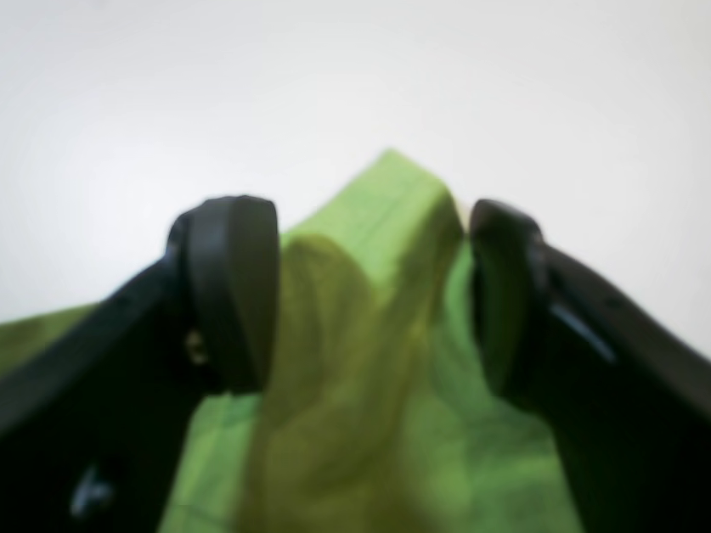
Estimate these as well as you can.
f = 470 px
Of the two, the surface at (376,53) and the surface at (696,243), which is closest to the camera? surface at (696,243)
What's the camera depth reading for the surface at (562,238)? (Unit: cm) A rough figure will do. Leave out the unit. 12
Estimate the camera's range to the surface at (625,277). (Unit: cm) A rough figure will do. Leave out the unit. 11
How far would I have to move to get from the surface at (376,53) to the surface at (696,243) in a straight line? (Unit: cm) A rough figure will do. Leave out the unit. 10
